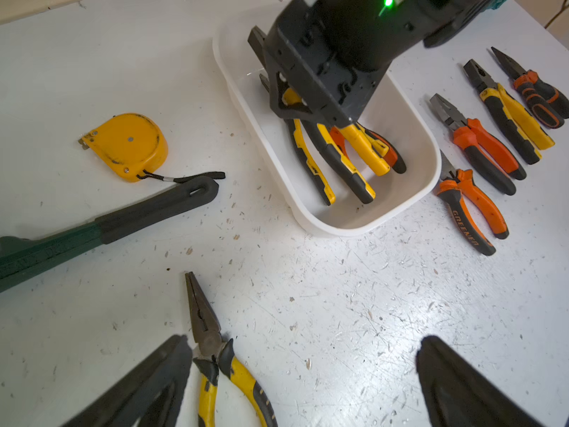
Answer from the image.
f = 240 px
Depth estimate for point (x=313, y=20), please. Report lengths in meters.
0.145 m
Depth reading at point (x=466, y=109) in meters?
0.336 m
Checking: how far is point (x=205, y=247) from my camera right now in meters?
0.243 m
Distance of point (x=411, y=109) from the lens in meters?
0.245 m
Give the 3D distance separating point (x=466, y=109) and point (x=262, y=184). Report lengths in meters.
0.330 m
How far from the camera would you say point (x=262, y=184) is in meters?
0.267 m
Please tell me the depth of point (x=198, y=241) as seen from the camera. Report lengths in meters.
0.244 m
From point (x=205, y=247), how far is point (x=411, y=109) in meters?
0.253 m
